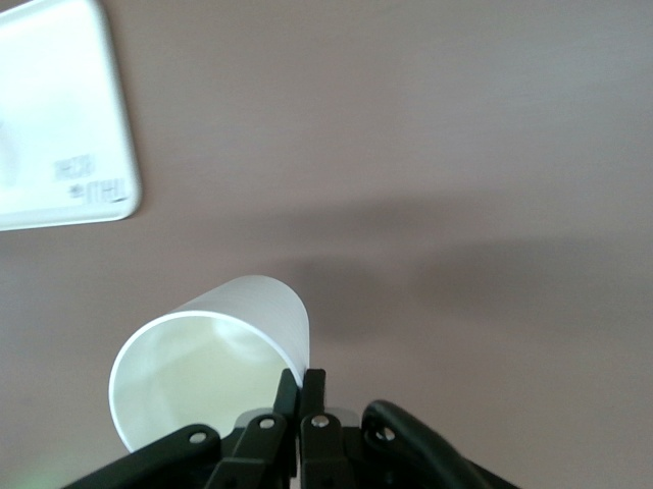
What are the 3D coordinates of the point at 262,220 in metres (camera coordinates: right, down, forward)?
(-0.060, -0.023, 0.359)

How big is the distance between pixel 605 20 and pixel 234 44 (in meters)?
0.27

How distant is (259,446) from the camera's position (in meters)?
0.10

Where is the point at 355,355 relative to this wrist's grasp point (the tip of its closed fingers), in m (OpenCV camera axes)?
(0.035, 0.039, 0.194)

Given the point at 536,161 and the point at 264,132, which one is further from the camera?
the point at 264,132

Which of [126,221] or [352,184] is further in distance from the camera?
[126,221]

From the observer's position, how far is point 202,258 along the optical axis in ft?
1.29

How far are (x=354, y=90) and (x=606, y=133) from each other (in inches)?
6.91

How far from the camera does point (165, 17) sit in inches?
13.63

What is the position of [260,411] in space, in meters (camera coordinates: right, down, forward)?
(-0.022, 0.053, 0.127)

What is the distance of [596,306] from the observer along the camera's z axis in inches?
11.03

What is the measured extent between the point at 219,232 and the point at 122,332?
0.20 meters

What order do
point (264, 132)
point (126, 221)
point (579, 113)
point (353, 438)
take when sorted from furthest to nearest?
1. point (126, 221)
2. point (264, 132)
3. point (579, 113)
4. point (353, 438)

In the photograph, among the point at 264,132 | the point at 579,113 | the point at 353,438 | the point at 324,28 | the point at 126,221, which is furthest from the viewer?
the point at 126,221

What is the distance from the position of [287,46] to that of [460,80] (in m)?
0.14

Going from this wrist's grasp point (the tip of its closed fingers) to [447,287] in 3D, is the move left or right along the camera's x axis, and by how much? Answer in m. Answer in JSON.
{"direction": "right", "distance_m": 0.105}

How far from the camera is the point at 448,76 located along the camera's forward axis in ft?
0.92

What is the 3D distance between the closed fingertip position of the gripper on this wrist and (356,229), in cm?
18.5

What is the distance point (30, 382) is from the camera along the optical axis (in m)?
0.55

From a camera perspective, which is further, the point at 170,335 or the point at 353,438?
the point at 170,335

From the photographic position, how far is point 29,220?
468mm

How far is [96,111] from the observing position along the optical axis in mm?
392

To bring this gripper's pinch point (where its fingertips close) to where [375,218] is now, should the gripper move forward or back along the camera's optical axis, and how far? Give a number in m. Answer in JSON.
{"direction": "forward", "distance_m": 0.158}

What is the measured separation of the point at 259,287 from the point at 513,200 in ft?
0.66

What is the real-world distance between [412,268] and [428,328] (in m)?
0.05

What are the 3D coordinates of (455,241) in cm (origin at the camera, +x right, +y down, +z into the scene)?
(9.8, -0.3, 30.4)

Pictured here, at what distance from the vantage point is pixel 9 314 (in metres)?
0.53
